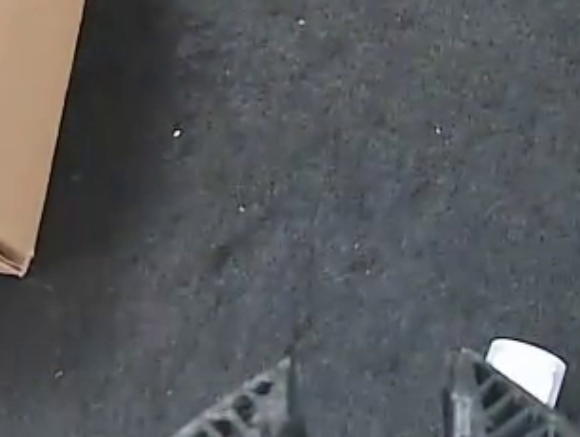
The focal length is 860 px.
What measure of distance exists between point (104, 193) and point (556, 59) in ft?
0.410

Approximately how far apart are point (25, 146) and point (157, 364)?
2.47 inches

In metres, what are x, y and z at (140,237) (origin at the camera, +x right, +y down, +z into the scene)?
(-0.038, 0.005, 0.227)

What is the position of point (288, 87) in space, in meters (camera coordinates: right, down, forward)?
(0.000, -0.035, 0.235)

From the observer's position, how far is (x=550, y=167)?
0.712ft

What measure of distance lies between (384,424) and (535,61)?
104 millimetres

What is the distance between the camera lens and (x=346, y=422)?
203 mm

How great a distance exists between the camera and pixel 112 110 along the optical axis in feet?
0.787

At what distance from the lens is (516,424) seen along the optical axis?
0.110 metres

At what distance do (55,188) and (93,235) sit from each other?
1.7cm

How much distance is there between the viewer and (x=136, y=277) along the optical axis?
223 millimetres

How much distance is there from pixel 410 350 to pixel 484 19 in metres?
0.093

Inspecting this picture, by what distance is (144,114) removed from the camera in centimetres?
23.8

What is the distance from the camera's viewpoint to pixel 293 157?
228 mm

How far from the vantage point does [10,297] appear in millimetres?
226

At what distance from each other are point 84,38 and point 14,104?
0.042 m

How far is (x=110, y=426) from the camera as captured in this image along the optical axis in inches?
8.31

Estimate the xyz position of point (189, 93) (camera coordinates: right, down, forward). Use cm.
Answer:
(-2.7, -3.4, 23.9)
